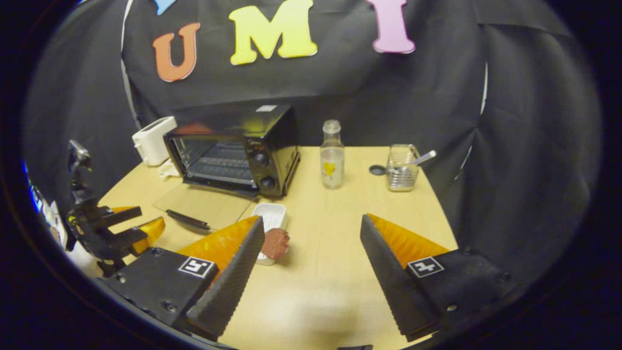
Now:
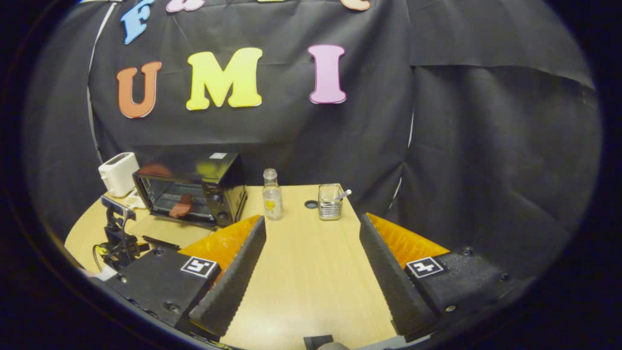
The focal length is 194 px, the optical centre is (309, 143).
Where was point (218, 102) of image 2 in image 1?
[267, 54]
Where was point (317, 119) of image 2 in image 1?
[382, 71]
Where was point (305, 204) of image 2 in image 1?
[370, 170]
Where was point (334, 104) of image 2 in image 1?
[402, 54]
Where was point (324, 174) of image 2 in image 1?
[391, 134]
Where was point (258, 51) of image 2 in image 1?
[308, 1]
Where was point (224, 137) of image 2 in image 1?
[275, 91]
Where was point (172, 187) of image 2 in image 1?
[212, 150]
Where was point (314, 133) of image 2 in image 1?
[380, 88]
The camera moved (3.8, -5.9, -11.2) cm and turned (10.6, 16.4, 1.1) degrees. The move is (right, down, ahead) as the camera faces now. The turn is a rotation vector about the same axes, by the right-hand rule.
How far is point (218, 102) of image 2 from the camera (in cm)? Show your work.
In image 1: (267, 54)
Lens distortion: too large to triangulate
Depth by eye ~ 77.3 cm
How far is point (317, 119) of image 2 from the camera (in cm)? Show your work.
In image 1: (382, 71)
Lens distortion: too large to triangulate
Depth by eye ~ 86.0 cm
